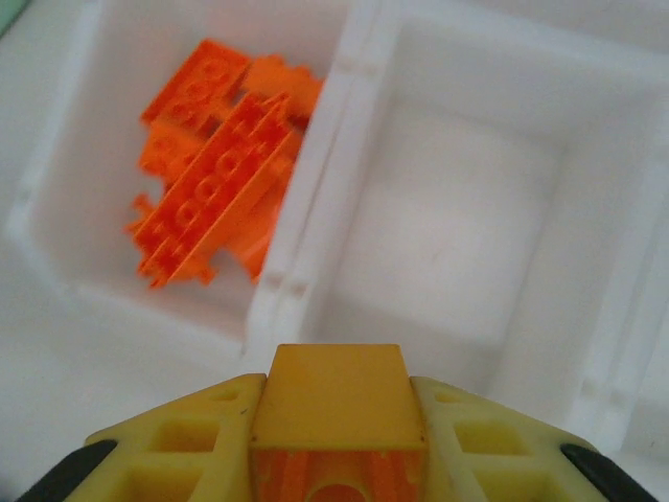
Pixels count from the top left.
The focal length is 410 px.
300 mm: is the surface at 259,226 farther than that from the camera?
nope
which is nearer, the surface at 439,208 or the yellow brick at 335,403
Pretty sure it's the yellow brick at 335,403.
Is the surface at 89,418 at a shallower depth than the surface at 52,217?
nope
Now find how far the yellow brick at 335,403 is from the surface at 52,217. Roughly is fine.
Best guess: 167 mm.
